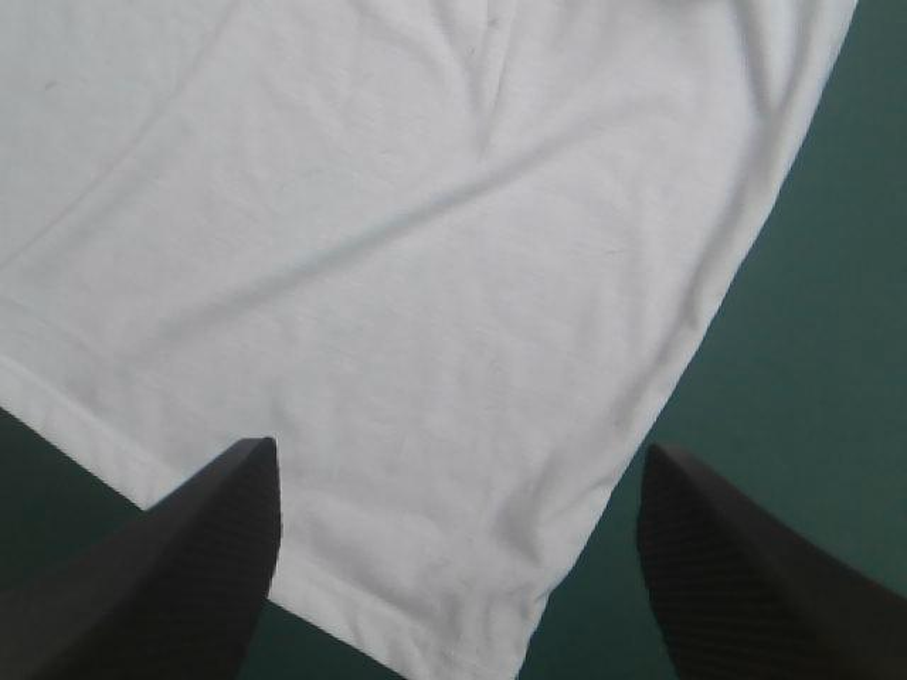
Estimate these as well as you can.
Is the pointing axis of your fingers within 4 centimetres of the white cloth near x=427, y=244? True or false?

True.

